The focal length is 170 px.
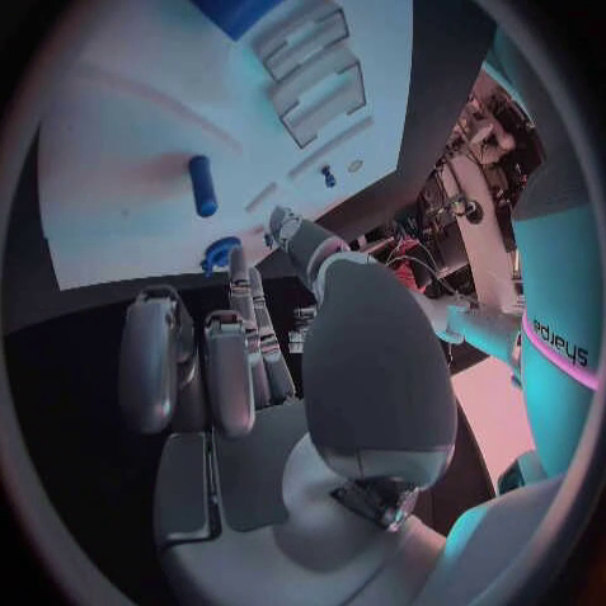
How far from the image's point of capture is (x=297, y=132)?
11.3 centimetres

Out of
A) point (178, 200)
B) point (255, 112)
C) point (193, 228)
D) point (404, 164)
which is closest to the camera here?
point (255, 112)

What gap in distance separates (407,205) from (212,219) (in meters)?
0.634

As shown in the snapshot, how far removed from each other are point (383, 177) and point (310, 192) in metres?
0.165

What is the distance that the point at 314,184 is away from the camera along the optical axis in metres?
0.219

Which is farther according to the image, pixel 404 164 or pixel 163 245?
pixel 404 164

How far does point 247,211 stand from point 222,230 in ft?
0.142

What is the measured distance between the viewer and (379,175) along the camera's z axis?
0.268 meters

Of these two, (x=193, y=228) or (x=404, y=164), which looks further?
(x=404, y=164)

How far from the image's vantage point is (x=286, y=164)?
166 mm

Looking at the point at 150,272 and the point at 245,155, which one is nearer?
the point at 245,155

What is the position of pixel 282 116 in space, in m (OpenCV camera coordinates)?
(-0.015, -0.111, 0.097)

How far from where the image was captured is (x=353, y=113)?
0.128 metres

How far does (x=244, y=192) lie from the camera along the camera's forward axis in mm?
177

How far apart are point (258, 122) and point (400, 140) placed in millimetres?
214

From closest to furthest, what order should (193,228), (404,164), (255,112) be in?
(255,112)
(193,228)
(404,164)

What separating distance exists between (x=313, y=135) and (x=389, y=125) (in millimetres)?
121

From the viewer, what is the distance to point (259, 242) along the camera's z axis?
31.9 cm

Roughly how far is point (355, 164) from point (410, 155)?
14.2 cm

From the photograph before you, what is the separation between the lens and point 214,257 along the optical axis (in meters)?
0.255

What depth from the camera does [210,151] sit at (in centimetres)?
10.9

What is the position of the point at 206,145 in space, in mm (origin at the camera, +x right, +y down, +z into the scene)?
(-77, -102, 102)

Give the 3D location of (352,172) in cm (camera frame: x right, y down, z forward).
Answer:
(7.6, -15.8, 22.4)
